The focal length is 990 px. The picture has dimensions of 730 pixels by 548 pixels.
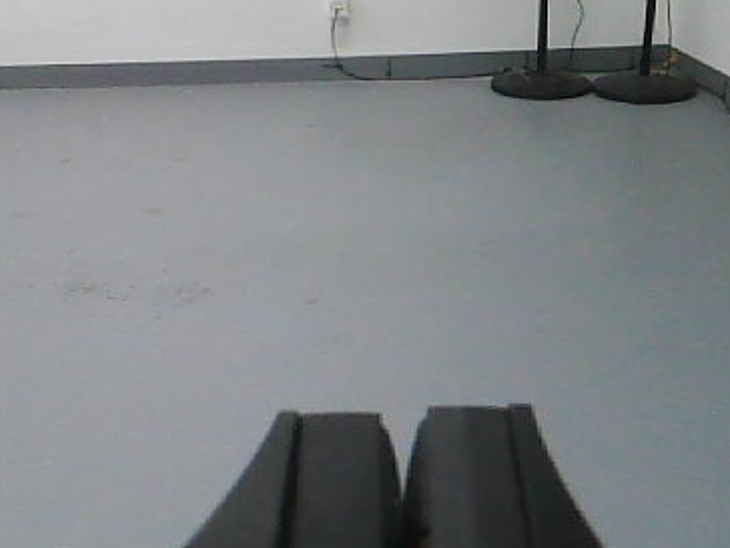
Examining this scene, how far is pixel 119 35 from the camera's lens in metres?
3.983

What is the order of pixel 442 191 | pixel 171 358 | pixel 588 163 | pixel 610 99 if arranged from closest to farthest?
pixel 171 358 → pixel 442 191 → pixel 588 163 → pixel 610 99

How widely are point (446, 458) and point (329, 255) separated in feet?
7.687

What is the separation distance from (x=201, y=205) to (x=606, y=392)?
138.0 cm

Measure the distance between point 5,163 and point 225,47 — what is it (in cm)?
117.8

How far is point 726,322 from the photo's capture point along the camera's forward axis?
210.5 cm

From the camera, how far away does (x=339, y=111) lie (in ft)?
12.003

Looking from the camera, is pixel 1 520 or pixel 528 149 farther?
pixel 528 149

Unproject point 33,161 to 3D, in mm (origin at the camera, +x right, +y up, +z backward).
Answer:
(-1057, 361, -3197)

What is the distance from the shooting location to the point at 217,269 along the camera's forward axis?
2.407 metres

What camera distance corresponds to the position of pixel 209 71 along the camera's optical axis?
13.347ft

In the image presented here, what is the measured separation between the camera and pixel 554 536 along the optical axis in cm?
11.0

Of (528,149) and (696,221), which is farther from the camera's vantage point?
(528,149)

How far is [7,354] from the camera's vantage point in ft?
6.727

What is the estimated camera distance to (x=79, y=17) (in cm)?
394.4

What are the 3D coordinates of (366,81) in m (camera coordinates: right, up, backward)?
(0.004, 0.800, -4.068)

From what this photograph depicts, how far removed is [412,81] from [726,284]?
2070 millimetres

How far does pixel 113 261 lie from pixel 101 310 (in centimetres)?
26.2

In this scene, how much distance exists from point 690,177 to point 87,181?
1.813 meters

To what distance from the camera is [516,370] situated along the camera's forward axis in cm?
193.5

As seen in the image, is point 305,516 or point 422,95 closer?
point 305,516

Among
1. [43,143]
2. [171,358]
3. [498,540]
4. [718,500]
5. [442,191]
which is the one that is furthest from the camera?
[43,143]

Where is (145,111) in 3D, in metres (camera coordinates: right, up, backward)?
(-0.817, 0.608, -3.700)
